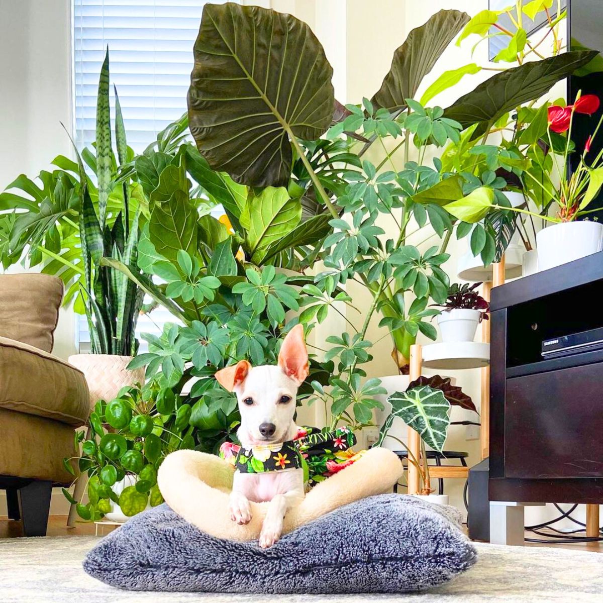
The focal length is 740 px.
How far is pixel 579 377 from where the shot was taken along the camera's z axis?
1424 mm

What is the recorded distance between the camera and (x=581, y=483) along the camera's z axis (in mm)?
1418

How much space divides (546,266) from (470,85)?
1230 millimetres

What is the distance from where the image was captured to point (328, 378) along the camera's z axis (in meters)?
2.18

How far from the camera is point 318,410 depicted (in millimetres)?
2900

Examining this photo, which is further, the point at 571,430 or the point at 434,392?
the point at 434,392

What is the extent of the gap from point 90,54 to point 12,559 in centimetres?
257

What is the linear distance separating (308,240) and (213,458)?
1.20 metres

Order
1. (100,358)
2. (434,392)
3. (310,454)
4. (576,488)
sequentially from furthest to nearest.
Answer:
(100,358)
(434,392)
(576,488)
(310,454)

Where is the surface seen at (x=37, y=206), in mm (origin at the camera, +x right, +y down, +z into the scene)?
(-927, -333, 2596)

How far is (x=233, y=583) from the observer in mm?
892

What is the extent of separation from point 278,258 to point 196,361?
64cm

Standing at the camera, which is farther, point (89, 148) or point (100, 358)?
point (89, 148)

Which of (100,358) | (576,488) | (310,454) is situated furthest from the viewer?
(100,358)

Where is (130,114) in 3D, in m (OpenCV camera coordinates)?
(-0.76, -0.83, 3.27)

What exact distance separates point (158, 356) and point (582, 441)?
1.06 metres

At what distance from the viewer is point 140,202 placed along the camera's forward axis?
236 cm

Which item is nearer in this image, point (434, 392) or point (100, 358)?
point (434, 392)

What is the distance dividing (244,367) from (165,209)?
3.59 feet

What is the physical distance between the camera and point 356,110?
205cm

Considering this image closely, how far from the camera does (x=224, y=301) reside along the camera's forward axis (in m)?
2.07

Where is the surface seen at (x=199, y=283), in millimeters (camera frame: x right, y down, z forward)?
(-264, -47, 1911)

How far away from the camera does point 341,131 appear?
2.01m
